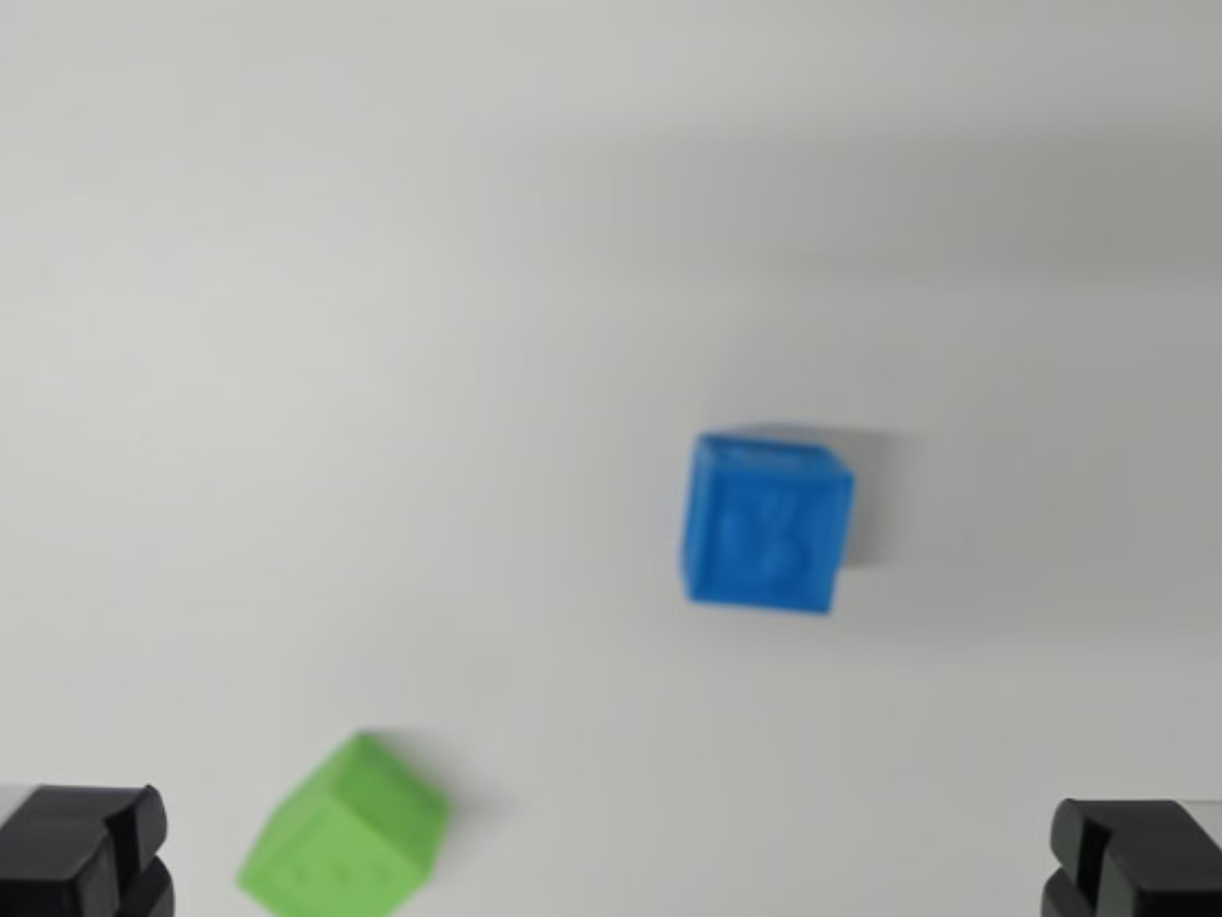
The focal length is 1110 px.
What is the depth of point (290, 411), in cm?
44.0
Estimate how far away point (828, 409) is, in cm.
44.3
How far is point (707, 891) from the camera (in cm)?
49.8
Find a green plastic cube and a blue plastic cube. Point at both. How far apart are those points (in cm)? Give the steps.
Green plastic cube: at (345, 847), depth ≈ 43.2 cm
Blue plastic cube: at (766, 523), depth ≈ 40.4 cm
Difference in the image plane ≈ 20.4 cm
Depth difference = 43.2 − 40.4 = 2.8 cm
Straight-line distance = √(difference in the image plane² + depth difference²) = √(20.4² + 2.8²) = 20.6 cm
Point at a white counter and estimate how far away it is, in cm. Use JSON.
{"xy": [349, 266], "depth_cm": 42.6}
